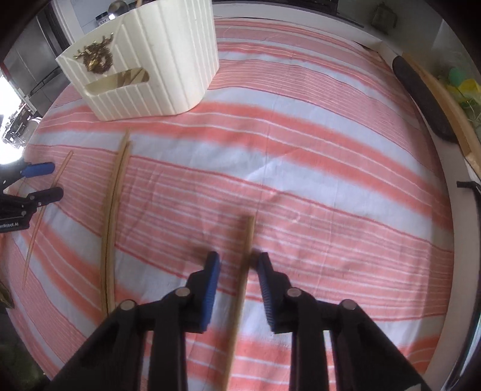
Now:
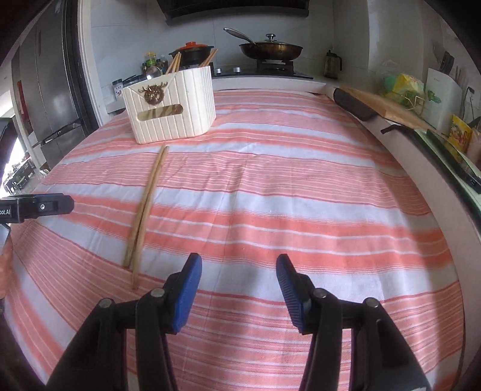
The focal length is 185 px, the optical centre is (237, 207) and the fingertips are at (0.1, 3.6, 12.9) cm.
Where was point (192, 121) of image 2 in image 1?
[168, 92]
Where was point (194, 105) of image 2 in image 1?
[169, 64]
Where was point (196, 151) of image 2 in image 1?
[173, 160]
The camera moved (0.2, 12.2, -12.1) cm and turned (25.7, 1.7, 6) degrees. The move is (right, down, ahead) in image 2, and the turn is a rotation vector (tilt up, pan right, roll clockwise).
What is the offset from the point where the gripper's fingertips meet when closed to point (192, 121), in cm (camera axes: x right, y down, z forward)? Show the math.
Same point in image 1: (168, 92)
Lens distortion: significant, but it mostly cancels in the depth
Without the rotation = (168, 92) rotated by (-25.7, -1.7, -6) degrees = (166, 193)
Parallax in y = 193 - 121 = 72 px
Pixels from centre = 193 - 207 = -14 px
Depth = (focal length * move down - pixels from centre * move ahead) / parallax = (185 * 12.2 - (-14) * (-12.1)) / 72 = (2257 - 169.4) / 72 = 2087.6 / 72 = 29.0 cm
Right of the camera: about -7.8 cm
Down from the camera: about -15.1 cm
Offset = (right, down, depth) - fingertips = (-7.8, -15.1, 29.0) - (0.1, 3.6, 12.9) = (-7.9, -18.7, 16.1) cm
Is that point where the fingertips would close? no
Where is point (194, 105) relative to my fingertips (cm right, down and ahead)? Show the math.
Same point in image 1: (169, 64)
Lens distortion: significant, but it mostly cancels in the depth
Without the rotation = (169, 64) rotated by (-25.7, -1.7, -6) degrees = (168, 173)
Parallax in y = 173 - 105 = 68 px
Pixels from centre = 173 - 207 = -34 px
Depth = (focal length * move down - pixels from centre * move ahead) / parallax = (185 * 12.2 - (-34) * (-12.1)) / 68 = (2257 - 411.4) / 68 = 1845.6 / 68 = 27.1 cm
Right of the camera: about -7.2 cm
Down from the camera: about -17.2 cm
Offset = (right, down, depth) - fingertips = (-7.2, -17.2, 27.1) - (0.1, 3.6, 12.9) = (-7.3, -20.8, 14.2) cm
Is that point where the fingertips would close? no
